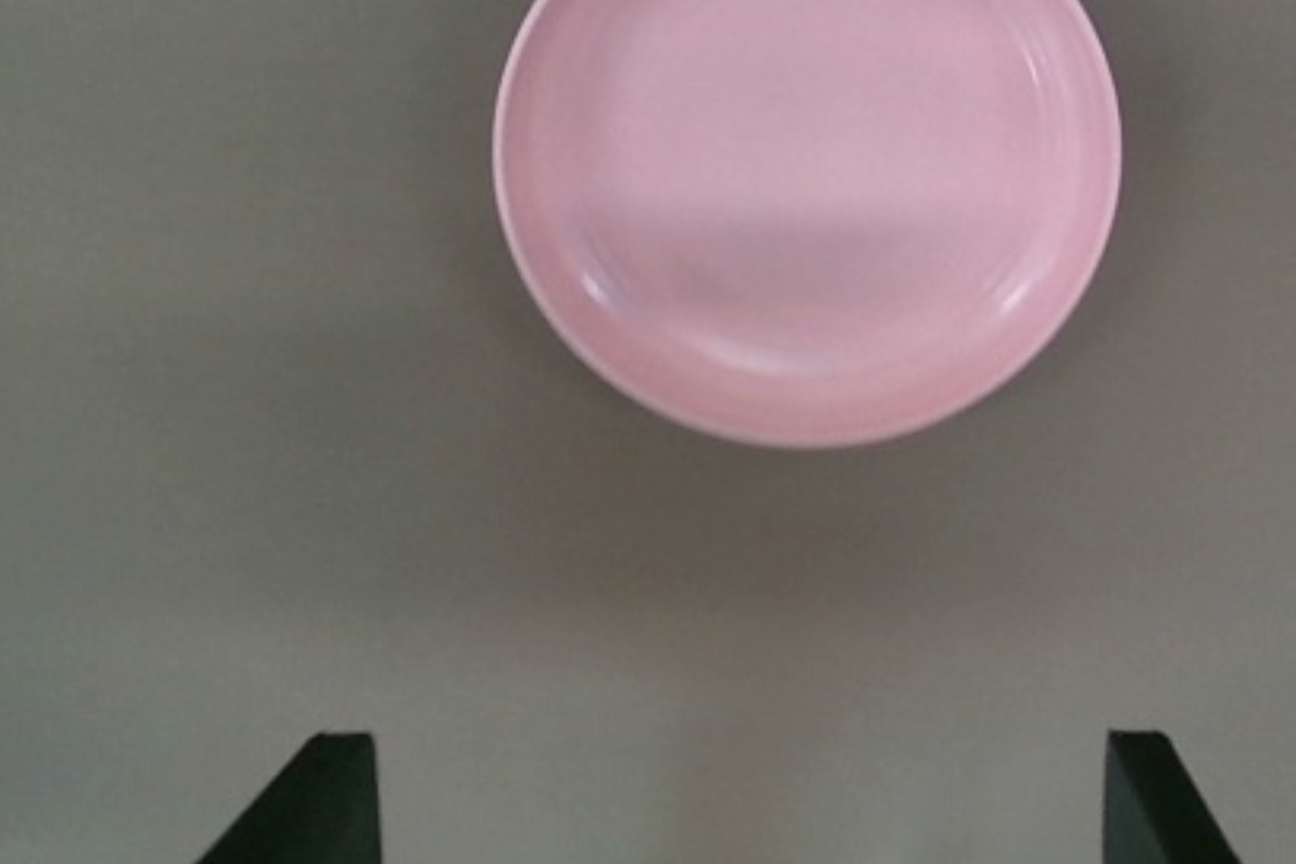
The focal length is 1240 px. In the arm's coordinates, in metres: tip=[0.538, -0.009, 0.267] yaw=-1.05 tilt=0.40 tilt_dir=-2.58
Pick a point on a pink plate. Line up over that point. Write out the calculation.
Pink plate: at (808, 154)
Going straight down, the gripper lands at: (774, 99)
Gap right in the image ~ 0.011 m
Gap up in the image ~ -0.019 m
Image right, in the arm's axes = (cos(yaw), sin(yaw)) = (cos(-1.05), sin(-1.05)) = (0.498, -0.867)
Image up, in the arm's axes = (-sin(yaw), cos(yaw)) = (0.867, 0.498)
Move = gap right * image right + gap up * image up = 0.011 * (0.498, -0.867) + (-0.019) * (0.867, 0.498) = (-0.011, -0.019) m
Goal = tip + move = (0.538, -0.009) + (-0.011, -0.019) = (0.527, -0.028) m
Length of the move = sqrt((-0.011)**2 + (-0.019)**2) = 0.022 m
Already lined up (within 0.02 m)? 0.022 >= 0.02, so no
